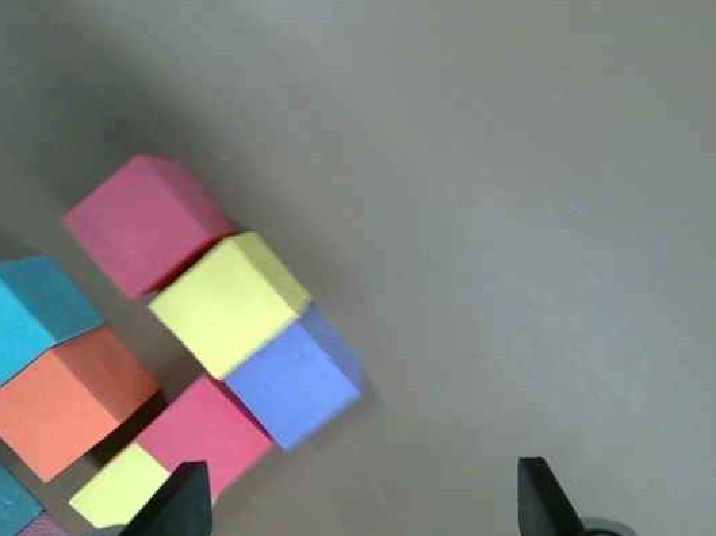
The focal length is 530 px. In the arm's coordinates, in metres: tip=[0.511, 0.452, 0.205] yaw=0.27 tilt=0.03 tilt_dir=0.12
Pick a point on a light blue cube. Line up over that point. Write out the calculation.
Light blue cube: at (0, 508)
Spot straight below the gripper: (372, 324)
Error right in the picture ≈ -0.249 m
Error up in the picture ≈ -0.116 m
Picture right, in the arm's axes = (cos(yaw), sin(yaw)) = (cos(0.27), sin(0.27)) = (0.964, 0.267)
Picture up, in the arm's axes = (-sin(yaw), cos(yaw)) = (-0.267, 0.964)
Move = error right * picture right + error up * picture up = -0.249 * (0.964, 0.267) + (-0.116) * (-0.267, 0.964) = (-0.209, -0.178) m
Goal = tip + move = (0.511, 0.452) + (-0.209, -0.178) = (0.302, 0.274) m
Distance to move = sqrt((-0.209)^2 + (-0.178)^2) = 0.275 m
Lined up to begin with (within 0.02 m)? 0.275 >= 0.02, so no
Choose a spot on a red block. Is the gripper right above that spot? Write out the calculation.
Red block: at (145, 225)
Spot straight below the gripper: (372, 324)
Error right in the picture ≈ -0.125 m
Error up in the picture ≈ 0.072 m
Picture right, in the arm's axes = (cos(yaw), sin(yaw)) = (cos(0.27), sin(0.27)) = (0.964, 0.267)
Picture up, in the arm's axes = (-sin(yaw), cos(yaw)) = (-0.267, 0.964)
Move = error right * picture right + error up * picture up = -0.125 * (0.964, 0.267) + 0.072 * (-0.267, 0.964) = (-0.140, 0.036) m
Goal = tip + move = (0.511, 0.452) + (-0.140, 0.036) = (0.371, 0.488) m
Distance to move = sqrt((-0.140)^2 + 0.036^2) = 0.145 m
Lined up (within 0.02 m)? 0.145 >= 0.02, so no
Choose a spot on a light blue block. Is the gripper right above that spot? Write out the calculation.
Light blue block: at (25, 306)
Spot straight below the gripper: (372, 324)
Error right in the picture ≈ -0.198 m
Error up in the picture ≈ 0.026 m
Picture right, in the arm's axes = (cos(yaw), sin(yaw)) = (cos(0.27), sin(0.27)) = (0.964, 0.267)
Picture up, in the arm's axes = (-sin(yaw), cos(yaw)) = (-0.267, 0.964)
Move = error right * picture right + error up * picture up = -0.198 * (0.964, 0.267) + 0.026 * (-0.267, 0.964) = (-0.198, -0.028) m
Goal = tip + move = (0.511, 0.452) + (-0.198, -0.028) = (0.313, 0.424) m
Distance to move = sqrt((-0.198)^2 + (-0.028)^2) = 0.200 m
Lined up (within 0.02 m)? 0.200 >= 0.02, so no
